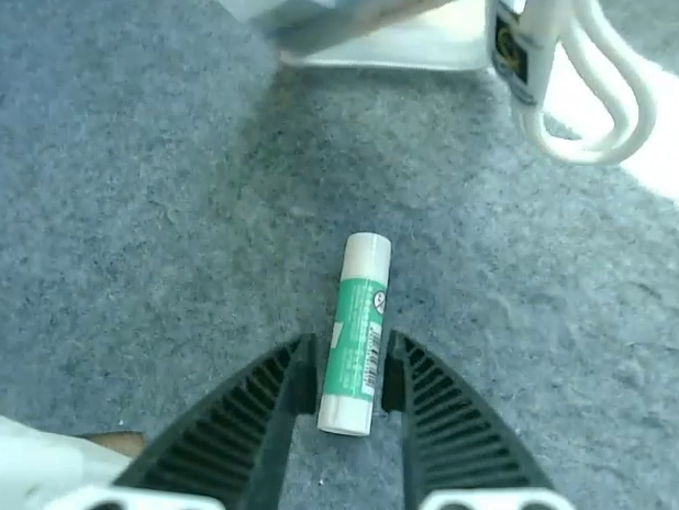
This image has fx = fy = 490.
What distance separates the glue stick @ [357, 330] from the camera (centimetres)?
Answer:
roughly 19.3 centimetres
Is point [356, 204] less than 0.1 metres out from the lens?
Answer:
no
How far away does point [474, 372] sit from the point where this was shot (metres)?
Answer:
roughly 0.192 metres
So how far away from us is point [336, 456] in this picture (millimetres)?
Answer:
roughly 189 millimetres
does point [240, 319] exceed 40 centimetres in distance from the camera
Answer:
no
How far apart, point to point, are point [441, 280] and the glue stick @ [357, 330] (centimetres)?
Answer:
roughly 4.6 centimetres
